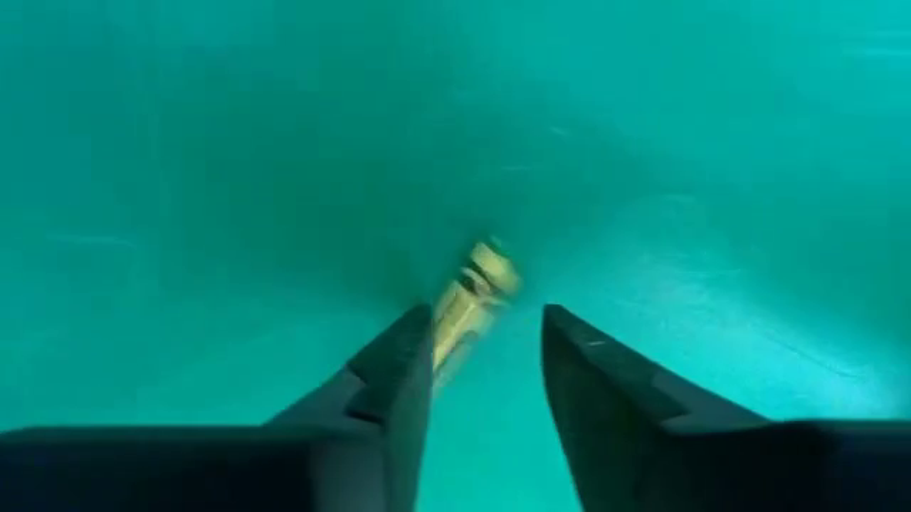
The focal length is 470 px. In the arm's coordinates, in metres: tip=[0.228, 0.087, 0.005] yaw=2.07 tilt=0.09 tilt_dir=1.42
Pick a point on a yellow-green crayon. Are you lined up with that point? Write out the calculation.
Yellow-green crayon: at (473, 290)
Where the gripper would land: (491, 307)
Error right in the picture ~ -0.004 m
Error up in the picture ~ 0.005 m
Picture right, in the arm's axes = (cos(yaw), sin(yaw)) = (cos(2.07), sin(2.07)) = (-0.479, 0.878)
Picture up, in the arm's axes = (-sin(yaw), cos(yaw)) = (-0.878, -0.479)
Move = error right * picture right + error up * picture up = -0.004 * (-0.479, 0.878) + 0.005 * (-0.878, -0.479) = (-0.002, -0.006) m
Goal = tip + move = (0.228, 0.087) + (-0.002, -0.006) = (0.226, 0.081) m
Length of the move = sqrt((-0.002)**2 + (-0.006)**2) = 0.006 m
Lined up (within 0.02 m)? 0.006 < 0.02, so yes
